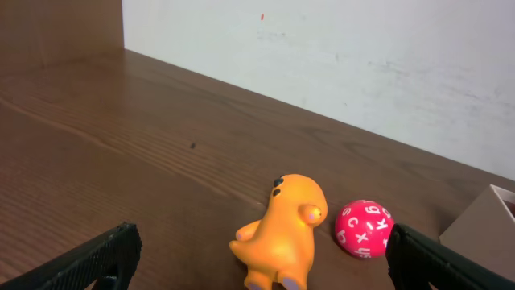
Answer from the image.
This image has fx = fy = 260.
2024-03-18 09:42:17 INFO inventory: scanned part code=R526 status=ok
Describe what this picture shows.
An orange toy figure and a pinkish-red ball with white markings sit on a dark brown wooden surface, with dark gripper fingers at the lower edges and part of a box at the right.
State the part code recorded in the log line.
The recorded part code is R526.
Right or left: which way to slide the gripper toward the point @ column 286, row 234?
right
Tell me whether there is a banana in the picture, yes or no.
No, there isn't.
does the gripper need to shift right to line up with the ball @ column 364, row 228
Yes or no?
yes
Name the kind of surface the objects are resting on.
A dark brown wooden surface
